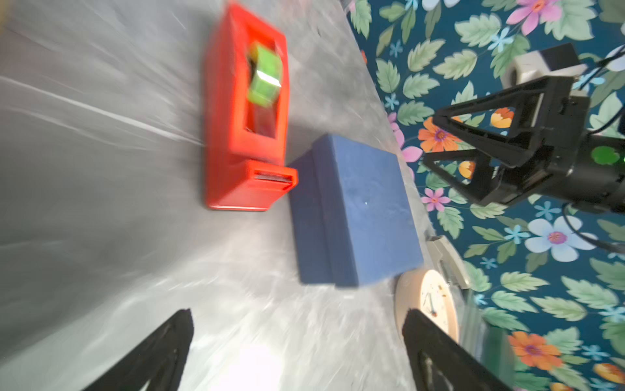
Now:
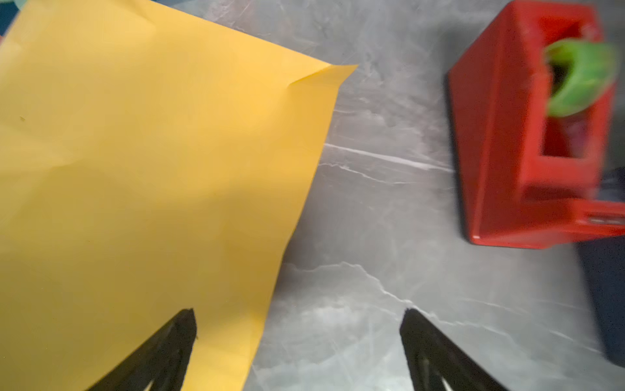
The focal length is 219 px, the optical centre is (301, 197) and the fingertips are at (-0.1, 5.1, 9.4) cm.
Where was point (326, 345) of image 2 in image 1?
out of view
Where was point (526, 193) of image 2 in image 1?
[233, 159]
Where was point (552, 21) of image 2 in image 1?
[254, 30]
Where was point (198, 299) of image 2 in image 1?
out of view
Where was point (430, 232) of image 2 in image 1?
[170, 200]
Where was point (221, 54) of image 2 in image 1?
out of view
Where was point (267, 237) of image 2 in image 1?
out of view
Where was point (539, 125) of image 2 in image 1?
[242, 105]
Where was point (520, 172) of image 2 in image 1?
[229, 141]
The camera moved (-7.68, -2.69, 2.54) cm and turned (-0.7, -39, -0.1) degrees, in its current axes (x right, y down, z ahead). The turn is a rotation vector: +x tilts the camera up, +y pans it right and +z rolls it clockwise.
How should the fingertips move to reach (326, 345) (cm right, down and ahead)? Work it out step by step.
Match in image 1: out of view, so can't triangulate
Depth ≈ 15.6 cm
Right of the camera ≈ 1.8 cm
Down from the camera ≈ 9.9 cm
Offset = (right, down, depth) - fingertips = (1.8, 9.9, 15.6) - (-0.1, 5.1, 9.4) = (1.9, 4.8, 6.2) cm
Between the fingers? no
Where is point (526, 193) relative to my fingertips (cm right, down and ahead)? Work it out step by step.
Match in image 1: (233, 159)
Lens distortion: small
Corrected for the turn = (233, 159) rotated by (0.7, 39, 0.1) degrees = (388, 155)
Shift in x = 388 - 526 = -138 px
Pixels from centre = 388 - 301 = 87 px
Depth = (focal length × move right - pixels from centre × move ahead) / shift = (219 × (-7.68) - 87 × 2.54) / (-138) = (-1681.92 - 220.98) / (-138) = -1902.9 / (-138) = 13.8 cm
Right of the camera = (x - centre x) × depth / focal length = (526 - 301) × 13.8 / 219 = 14.2 cm
Down from the camera = (y - centre y) × depth / focal length = (193 - 197) × 13.8 / 219 = -0.3 cm
Offset = (right, down, depth) - fingertips = (14.2, -0.3, 13.8) - (-0.1, 5.1, 9.4) = (14.3, -5.4, 4.4) cm
Between the fingers? no
